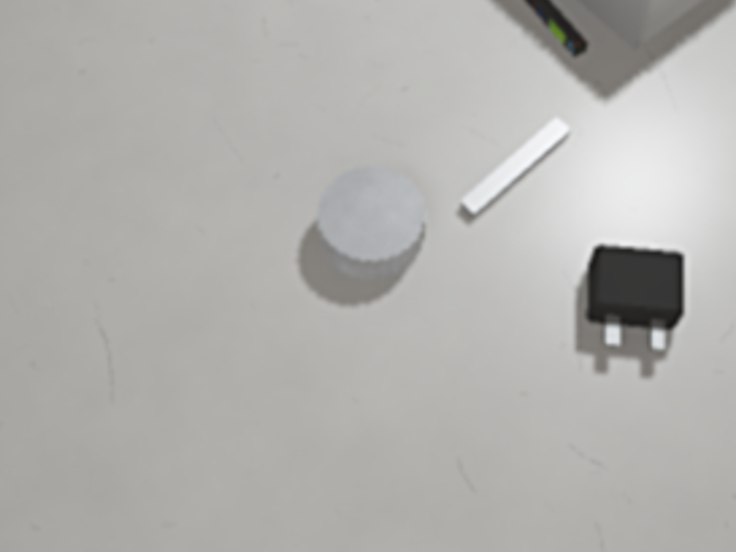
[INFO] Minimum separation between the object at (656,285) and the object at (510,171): 6.0 cm
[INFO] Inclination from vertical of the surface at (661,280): 90°
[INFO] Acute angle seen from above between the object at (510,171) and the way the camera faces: 48°
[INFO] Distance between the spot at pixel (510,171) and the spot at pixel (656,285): 10.2 cm
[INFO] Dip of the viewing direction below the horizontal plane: 64°
